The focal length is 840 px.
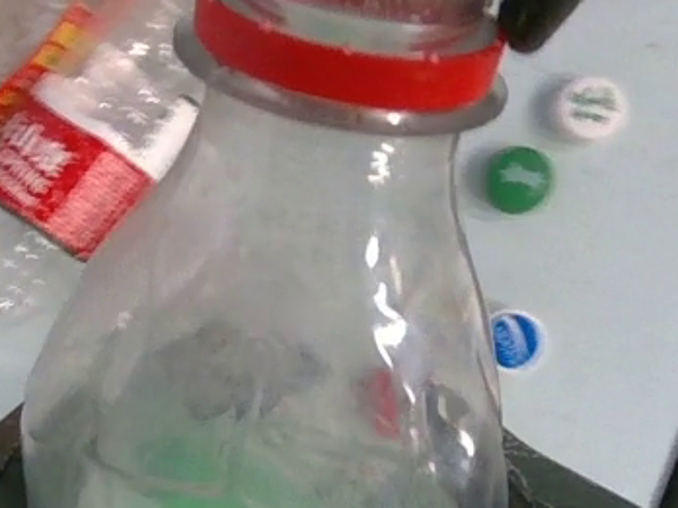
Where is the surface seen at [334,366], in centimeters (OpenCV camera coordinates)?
(-0.1, 1.1, 8.1)

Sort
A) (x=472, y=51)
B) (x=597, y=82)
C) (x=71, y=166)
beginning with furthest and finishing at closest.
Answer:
(x=597, y=82)
(x=71, y=166)
(x=472, y=51)

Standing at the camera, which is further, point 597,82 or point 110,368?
point 597,82

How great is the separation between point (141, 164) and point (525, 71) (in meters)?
0.181

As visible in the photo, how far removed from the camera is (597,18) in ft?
1.313

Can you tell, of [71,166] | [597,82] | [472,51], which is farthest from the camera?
[597,82]

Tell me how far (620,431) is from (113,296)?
345mm

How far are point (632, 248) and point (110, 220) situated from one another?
0.770ft

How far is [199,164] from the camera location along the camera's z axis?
0.264ft

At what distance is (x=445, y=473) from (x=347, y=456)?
0.040 ft

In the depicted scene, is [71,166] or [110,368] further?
[71,166]

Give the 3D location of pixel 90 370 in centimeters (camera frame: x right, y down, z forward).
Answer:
(-2.6, 1.2, 8.6)

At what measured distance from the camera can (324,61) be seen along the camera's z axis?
0.223 ft

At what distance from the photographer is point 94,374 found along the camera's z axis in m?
0.086

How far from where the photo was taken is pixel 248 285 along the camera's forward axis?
8.0 centimetres

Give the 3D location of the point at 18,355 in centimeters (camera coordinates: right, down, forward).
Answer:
(-15.4, 4.9, 38.8)

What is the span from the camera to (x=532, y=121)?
39.6 cm

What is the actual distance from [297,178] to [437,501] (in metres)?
0.037

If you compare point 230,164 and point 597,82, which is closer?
point 230,164

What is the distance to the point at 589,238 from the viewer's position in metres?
0.393

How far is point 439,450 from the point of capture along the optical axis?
0.286 feet

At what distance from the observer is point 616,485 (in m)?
0.385

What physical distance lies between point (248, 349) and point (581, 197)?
338mm
